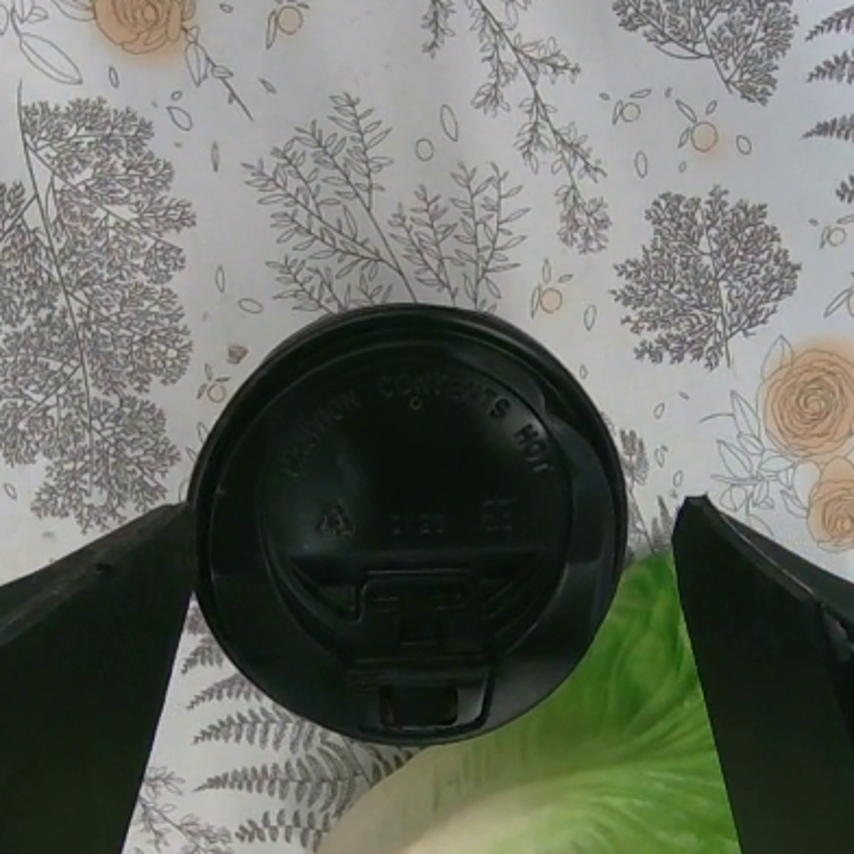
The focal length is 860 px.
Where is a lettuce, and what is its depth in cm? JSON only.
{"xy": [584, 811], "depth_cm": 22.4}
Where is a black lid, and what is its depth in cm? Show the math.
Pixel: (410, 491)
Edges: (408, 306), (408, 741)
Span in pixels = 741 - 306 = 435 px
Physical span ≈ 8.7 cm
Depth = focal length × physical span / span in pixels = 860 × 8.7 / 435 = 17.2 cm
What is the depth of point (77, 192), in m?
0.26
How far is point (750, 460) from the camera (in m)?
0.29
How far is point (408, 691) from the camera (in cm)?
16.6
